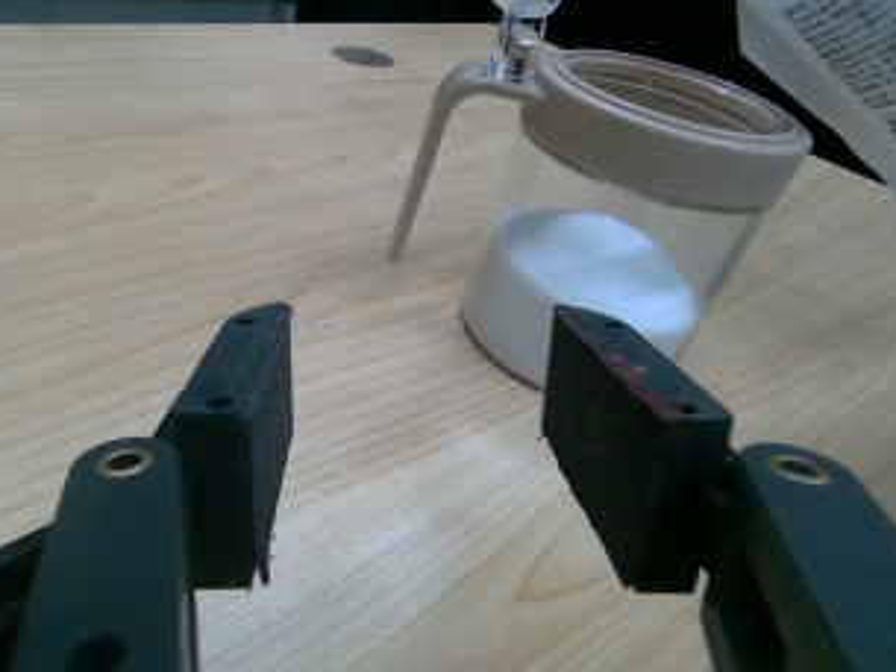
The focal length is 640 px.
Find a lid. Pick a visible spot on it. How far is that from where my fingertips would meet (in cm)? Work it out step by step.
Where the fingertips would meet: pixel (413, 362), depth: about 11.4 cm
Lid: pixel (659, 130), depth: about 15.7 cm
Forward = object depth - fingertip depth = 15.7 - 11.4 = 4.3 cm
Right of the fingertips: about 6.5 cm
Down from the fingertips: about -5.5 cm
Straight-line distance = sqrt(forward^2 + right^2 + down^2) = sqrt(4.3^2 + 6.5^2 + (-5.5)^2) = 9.5 cm
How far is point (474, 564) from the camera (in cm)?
15.8
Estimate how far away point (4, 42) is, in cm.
38.6
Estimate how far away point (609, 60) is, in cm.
20.9
